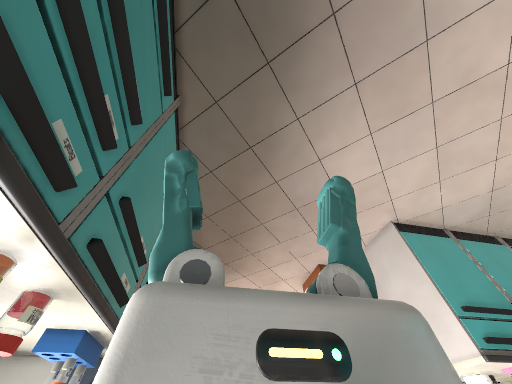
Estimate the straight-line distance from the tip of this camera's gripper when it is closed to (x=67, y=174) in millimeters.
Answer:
412

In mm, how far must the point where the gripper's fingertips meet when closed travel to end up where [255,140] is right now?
1110

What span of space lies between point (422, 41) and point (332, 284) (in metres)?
1.289

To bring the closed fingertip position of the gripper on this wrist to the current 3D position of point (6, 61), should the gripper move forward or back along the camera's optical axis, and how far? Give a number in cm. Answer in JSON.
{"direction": "forward", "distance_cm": 12.5}

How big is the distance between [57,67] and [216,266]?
466 mm

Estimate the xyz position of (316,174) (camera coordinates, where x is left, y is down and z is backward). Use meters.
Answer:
(-0.400, -0.116, -1.357)

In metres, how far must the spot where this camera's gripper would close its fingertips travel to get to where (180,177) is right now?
0.047

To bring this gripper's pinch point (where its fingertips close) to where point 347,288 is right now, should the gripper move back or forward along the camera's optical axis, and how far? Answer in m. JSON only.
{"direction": "back", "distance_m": 0.054}

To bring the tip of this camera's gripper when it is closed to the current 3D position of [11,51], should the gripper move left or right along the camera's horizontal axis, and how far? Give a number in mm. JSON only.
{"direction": "left", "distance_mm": 297}

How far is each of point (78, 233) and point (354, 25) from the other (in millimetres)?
1195

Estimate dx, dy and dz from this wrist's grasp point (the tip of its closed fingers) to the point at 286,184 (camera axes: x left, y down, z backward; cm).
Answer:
(-20.6, -4.3, -128.6)

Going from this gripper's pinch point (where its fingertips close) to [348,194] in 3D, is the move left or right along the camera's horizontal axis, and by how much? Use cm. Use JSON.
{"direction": "right", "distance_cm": 4.6}

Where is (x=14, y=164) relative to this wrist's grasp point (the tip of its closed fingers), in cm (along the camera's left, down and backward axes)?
(30.6, -2.6, -13.4)

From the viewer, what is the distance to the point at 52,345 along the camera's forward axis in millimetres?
566

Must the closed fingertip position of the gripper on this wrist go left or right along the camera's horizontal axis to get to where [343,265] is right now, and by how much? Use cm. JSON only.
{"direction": "right", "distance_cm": 2.9}

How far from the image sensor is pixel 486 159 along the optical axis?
4.258ft

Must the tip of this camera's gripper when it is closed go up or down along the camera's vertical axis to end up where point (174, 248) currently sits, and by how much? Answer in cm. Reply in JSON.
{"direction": "down", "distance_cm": 2.7}

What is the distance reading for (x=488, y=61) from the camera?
0.951 metres

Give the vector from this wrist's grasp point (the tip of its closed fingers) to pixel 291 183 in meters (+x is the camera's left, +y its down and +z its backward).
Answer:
(-0.239, -0.050, -1.281)

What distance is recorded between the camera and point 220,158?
1269 mm
